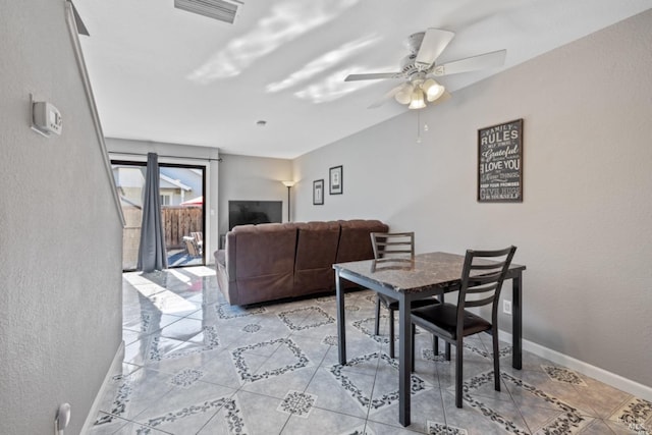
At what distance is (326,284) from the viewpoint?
359 cm

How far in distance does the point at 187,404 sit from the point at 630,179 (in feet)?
10.1

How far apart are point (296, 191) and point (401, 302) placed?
17.6 feet

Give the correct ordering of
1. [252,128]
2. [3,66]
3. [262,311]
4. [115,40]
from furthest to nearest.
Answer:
[252,128] → [262,311] → [115,40] → [3,66]

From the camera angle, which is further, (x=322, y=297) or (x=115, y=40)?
(x=322, y=297)

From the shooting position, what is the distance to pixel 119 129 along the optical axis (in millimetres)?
4379

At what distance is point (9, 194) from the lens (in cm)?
81

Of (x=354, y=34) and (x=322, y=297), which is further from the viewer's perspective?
(x=322, y=297)

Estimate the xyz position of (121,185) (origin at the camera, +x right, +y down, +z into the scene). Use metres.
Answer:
(-3.80, -0.59, 5.23)

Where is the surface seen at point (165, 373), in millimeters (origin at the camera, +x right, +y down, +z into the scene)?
(-1120, 1088, 1960)

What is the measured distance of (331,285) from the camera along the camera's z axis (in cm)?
362

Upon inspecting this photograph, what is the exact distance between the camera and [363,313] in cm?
308

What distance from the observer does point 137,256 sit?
5273 millimetres

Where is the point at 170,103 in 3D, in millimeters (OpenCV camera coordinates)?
(-1815, -1333, 3281)

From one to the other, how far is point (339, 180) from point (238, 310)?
2793mm

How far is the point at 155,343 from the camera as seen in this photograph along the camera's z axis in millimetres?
2391

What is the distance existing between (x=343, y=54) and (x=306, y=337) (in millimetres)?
2406

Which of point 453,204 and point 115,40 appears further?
point 453,204

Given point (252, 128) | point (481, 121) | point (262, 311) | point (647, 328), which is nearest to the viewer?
point (647, 328)

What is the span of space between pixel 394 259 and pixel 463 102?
179cm

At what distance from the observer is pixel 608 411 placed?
1.61 m

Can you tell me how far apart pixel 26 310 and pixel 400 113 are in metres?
3.73

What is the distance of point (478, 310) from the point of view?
282 cm
